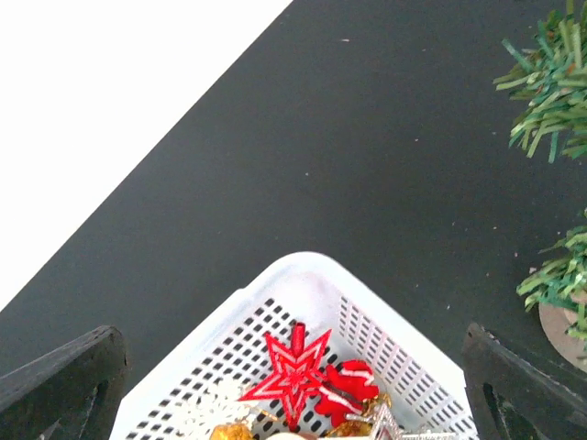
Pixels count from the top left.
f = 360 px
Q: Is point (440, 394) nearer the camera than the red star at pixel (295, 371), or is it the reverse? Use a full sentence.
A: In the depth comparison of point (440, 394) and the red star at pixel (295, 371), the closer one is point (440, 394).
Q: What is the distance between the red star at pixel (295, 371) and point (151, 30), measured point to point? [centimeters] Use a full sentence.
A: distance from the red star at pixel (295, 371) to point (151, 30) is roughly 42.2 cm
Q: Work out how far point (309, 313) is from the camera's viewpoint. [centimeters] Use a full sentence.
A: Seen from the camera, point (309, 313) lies at a depth of 29.5 cm.
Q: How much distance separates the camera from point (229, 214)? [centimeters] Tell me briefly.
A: The distance from the camera to point (229, 214) is 42.8 cm.
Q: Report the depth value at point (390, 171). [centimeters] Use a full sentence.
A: Relative to the camera, point (390, 171) sits at a depth of 39.7 cm.
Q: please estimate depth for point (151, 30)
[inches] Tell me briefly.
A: Point (151, 30) lies at roughly 17.2 in from the camera.
